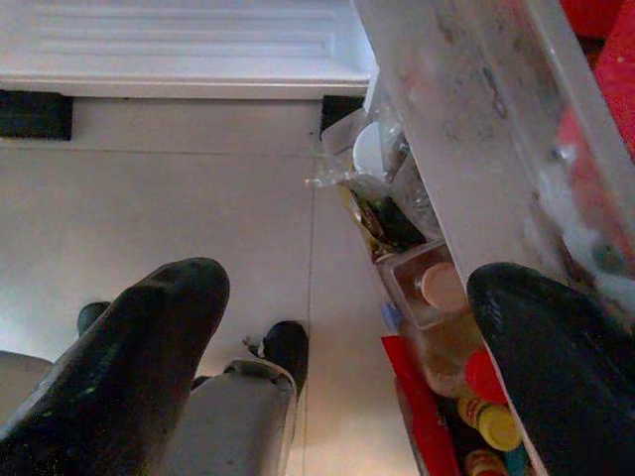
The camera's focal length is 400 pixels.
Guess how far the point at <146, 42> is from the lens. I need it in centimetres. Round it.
Around 61 centimetres.

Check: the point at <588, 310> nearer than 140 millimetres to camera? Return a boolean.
True

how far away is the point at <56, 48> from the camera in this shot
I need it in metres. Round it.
Approximately 0.62 metres.

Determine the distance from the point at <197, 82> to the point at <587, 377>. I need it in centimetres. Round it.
66 centimetres

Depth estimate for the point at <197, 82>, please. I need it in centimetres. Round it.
62 centimetres from the camera.

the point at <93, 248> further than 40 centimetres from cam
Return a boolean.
True

